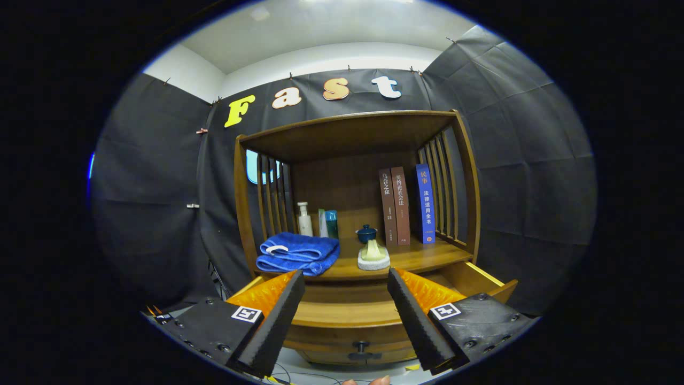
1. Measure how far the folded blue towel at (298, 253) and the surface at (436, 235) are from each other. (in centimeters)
About 43.3 centimeters
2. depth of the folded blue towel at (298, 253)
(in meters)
About 0.375 meters
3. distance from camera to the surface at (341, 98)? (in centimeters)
About 101.1 centimeters
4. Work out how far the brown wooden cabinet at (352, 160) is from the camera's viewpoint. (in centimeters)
About 66.8 centimeters
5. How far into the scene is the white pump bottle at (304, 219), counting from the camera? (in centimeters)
About 57.1 centimeters
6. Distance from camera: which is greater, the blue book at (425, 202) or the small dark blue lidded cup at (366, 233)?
The small dark blue lidded cup
